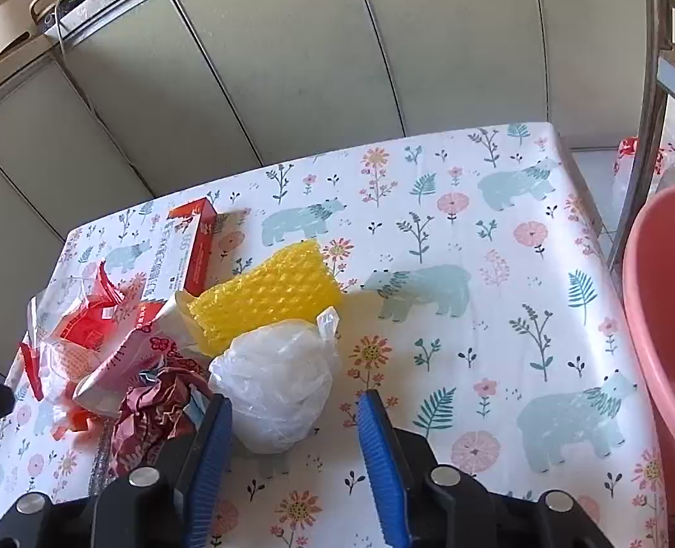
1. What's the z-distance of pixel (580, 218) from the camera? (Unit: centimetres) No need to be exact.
22 centimetres.
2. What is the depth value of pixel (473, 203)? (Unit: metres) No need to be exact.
Estimated at 0.26 metres.
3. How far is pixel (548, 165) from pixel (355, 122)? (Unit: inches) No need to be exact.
About 30 inches.
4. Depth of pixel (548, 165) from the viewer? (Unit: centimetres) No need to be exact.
Roughly 25 centimetres from the viewpoint.
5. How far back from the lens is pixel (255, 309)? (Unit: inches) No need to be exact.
That's 8 inches.
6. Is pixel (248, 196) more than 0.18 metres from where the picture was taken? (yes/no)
Yes
